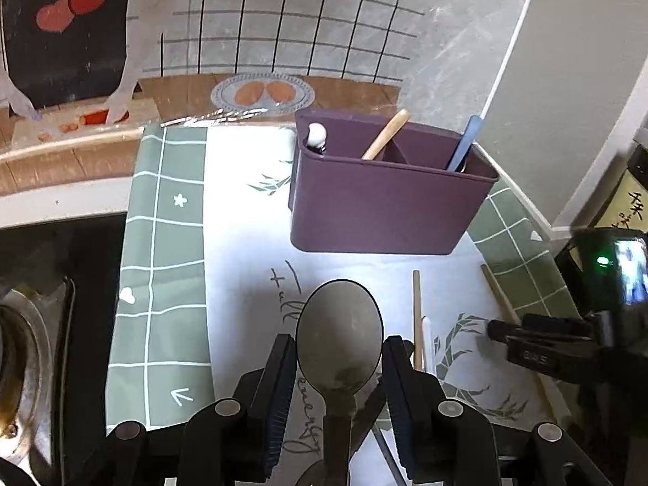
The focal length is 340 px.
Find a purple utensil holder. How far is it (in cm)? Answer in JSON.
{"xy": [398, 204], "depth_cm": 28.9}
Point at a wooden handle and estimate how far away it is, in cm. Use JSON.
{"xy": [401, 117], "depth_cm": 30.1}
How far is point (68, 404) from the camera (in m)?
0.166
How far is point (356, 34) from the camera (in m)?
0.312
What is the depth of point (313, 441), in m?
0.204
